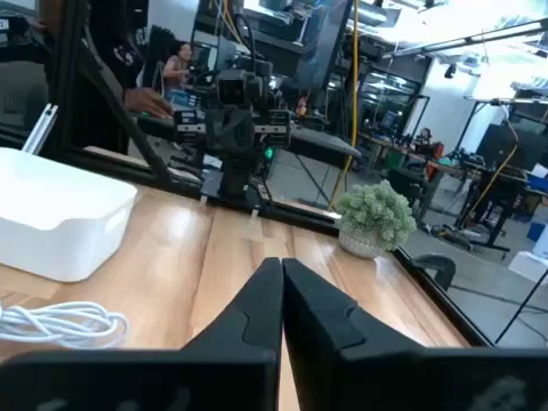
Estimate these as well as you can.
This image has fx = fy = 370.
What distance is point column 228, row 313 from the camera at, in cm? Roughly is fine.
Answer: Depth: 7 centimetres.
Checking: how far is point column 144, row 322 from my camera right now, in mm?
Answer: Roughly 359 millimetres.
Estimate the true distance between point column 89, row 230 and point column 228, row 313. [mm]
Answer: Straight line: 338 millimetres.
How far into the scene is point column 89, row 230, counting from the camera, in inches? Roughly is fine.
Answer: Close to 14 inches.
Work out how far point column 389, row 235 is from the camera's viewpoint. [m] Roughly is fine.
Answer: Roughly 0.66 metres.
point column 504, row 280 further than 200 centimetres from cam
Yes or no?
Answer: Yes
